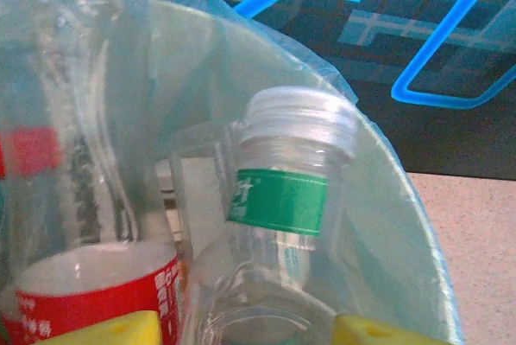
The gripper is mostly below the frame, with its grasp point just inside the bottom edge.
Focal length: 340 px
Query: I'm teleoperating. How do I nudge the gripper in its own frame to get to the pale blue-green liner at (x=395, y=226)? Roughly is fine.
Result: From the current fingertip position, the pale blue-green liner at (x=395, y=226) is reached by moving 6 cm right, 0 cm up and 5 cm forward.
